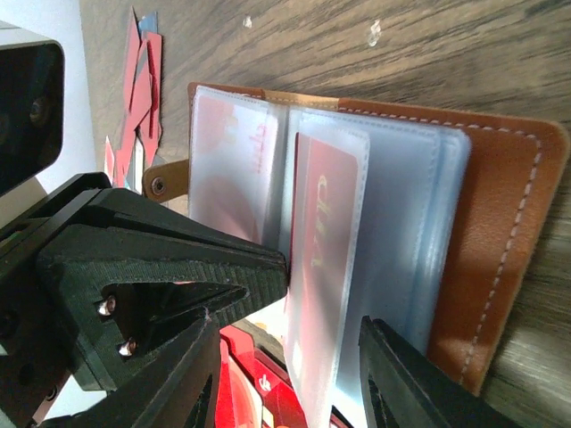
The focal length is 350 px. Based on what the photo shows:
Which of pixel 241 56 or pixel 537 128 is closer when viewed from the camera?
pixel 537 128

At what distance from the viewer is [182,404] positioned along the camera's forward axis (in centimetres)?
6.8

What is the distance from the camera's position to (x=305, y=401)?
0.116 meters

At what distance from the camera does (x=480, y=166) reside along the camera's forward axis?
7.3 centimetres

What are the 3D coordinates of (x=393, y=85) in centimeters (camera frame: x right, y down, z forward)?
(3.0, -3.5, 9.5)

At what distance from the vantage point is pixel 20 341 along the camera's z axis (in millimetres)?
99

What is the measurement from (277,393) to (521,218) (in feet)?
0.442

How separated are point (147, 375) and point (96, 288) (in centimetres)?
6.0

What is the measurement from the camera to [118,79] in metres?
0.394

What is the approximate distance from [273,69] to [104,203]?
85 mm

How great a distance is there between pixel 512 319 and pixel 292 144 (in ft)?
0.272

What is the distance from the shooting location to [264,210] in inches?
5.33

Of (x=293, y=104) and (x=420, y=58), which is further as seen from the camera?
(x=293, y=104)

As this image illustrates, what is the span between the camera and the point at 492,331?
77 mm

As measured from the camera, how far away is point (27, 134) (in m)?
0.101

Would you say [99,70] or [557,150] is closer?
[557,150]

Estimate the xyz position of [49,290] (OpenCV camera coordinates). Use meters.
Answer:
(-0.073, 0.024, 0.108)

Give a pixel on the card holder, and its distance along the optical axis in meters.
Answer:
[508,224], 0.071 meters
